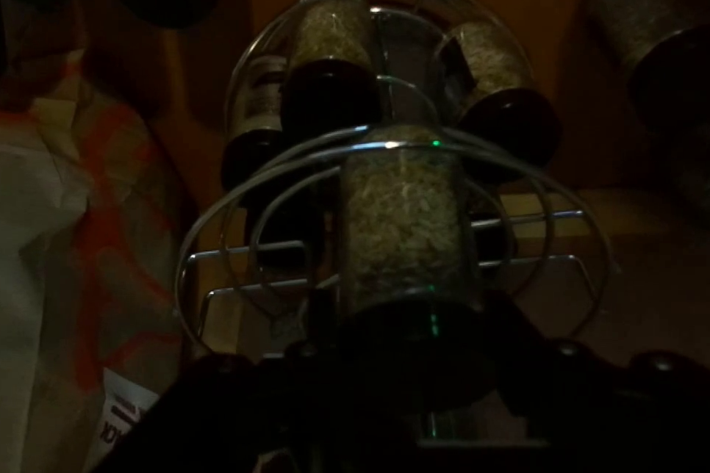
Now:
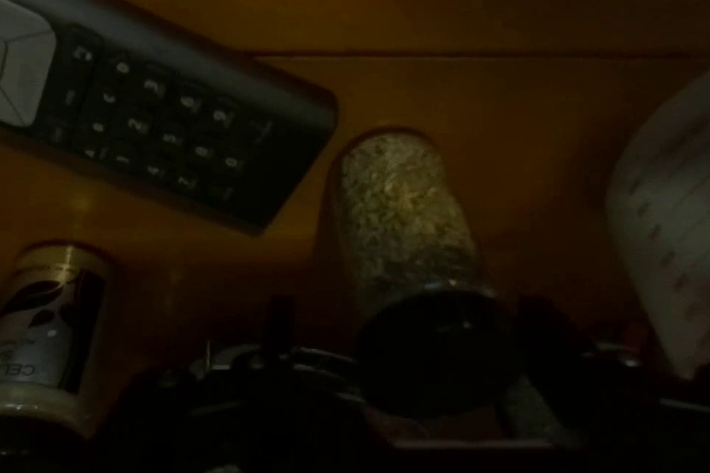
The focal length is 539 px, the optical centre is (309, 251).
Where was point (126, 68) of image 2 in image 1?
out of view
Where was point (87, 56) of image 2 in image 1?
out of view
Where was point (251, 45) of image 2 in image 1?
out of view
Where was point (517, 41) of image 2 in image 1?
out of view
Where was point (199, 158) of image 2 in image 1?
out of view
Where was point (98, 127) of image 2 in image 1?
out of view
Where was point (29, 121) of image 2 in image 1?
out of view
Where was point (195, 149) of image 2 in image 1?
out of view
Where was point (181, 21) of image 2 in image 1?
out of view
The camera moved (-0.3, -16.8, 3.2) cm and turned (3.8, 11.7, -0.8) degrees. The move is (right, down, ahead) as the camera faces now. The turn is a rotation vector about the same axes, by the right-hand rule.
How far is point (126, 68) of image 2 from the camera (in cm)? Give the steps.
Same point in image 1: out of view, so can't triangulate
Estimated depth ≈ 14.7 cm
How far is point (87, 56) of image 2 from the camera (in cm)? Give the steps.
Same point in image 1: out of view, so can't triangulate
Estimated depth ≈ 14.4 cm
